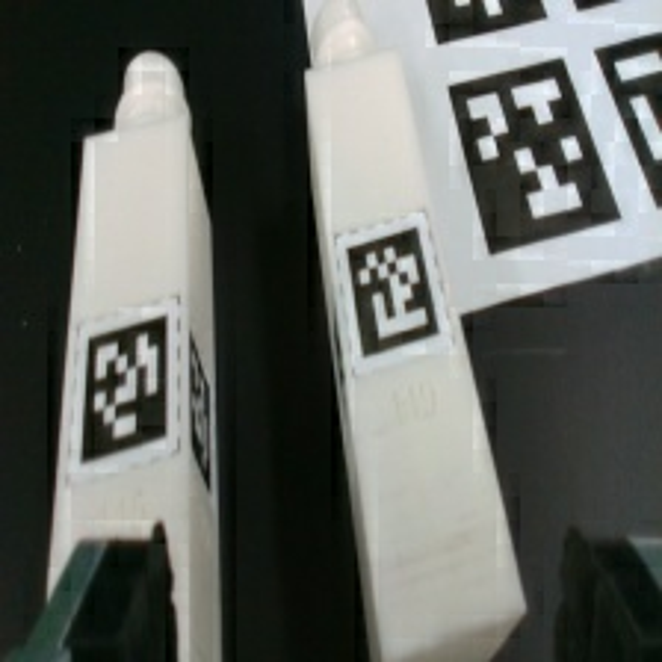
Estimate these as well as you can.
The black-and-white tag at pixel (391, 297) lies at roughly 12.0 centimetres from the camera.
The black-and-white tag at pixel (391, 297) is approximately 2.6 centimetres in width.
